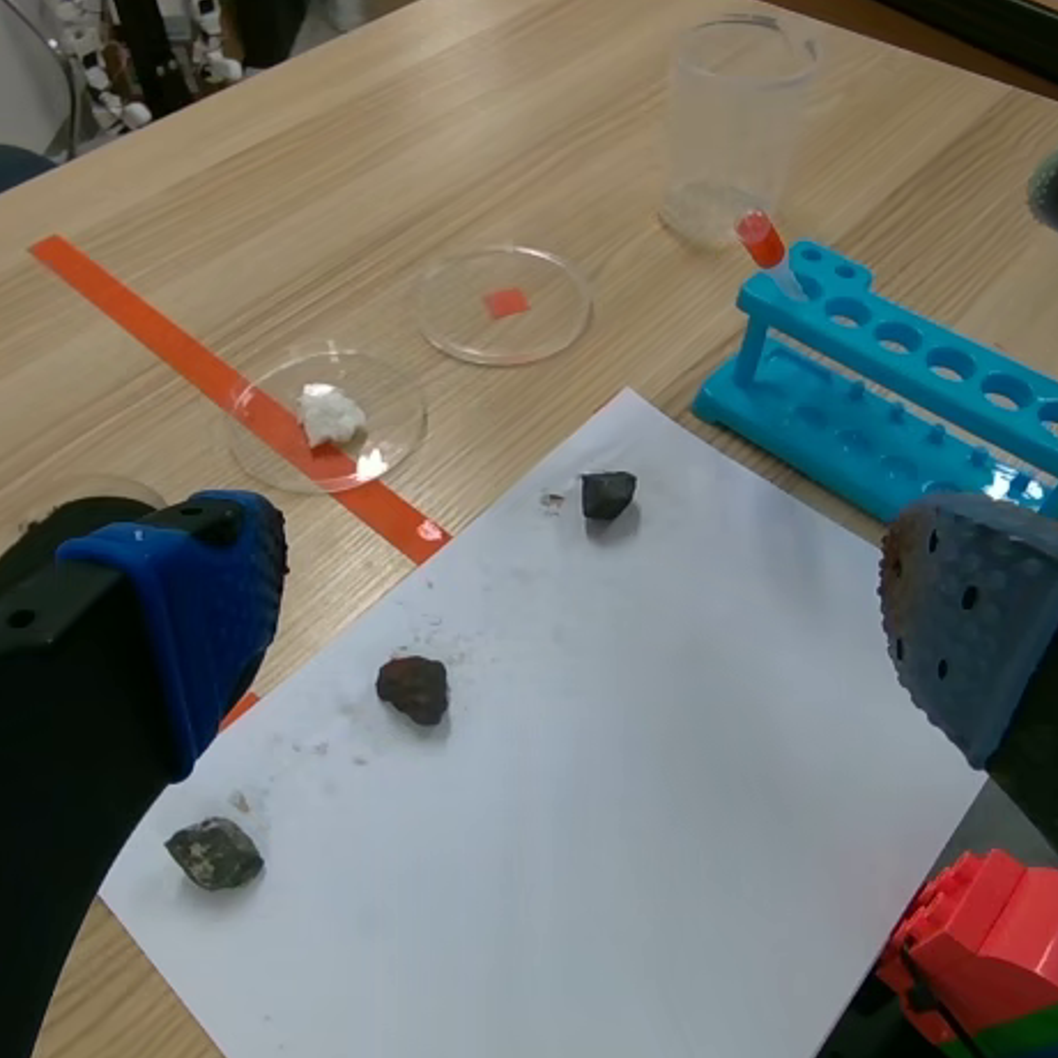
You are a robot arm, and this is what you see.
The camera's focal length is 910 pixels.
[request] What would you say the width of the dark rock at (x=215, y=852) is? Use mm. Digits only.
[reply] 27
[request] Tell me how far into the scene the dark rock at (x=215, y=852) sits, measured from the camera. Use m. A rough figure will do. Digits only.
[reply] 0.28
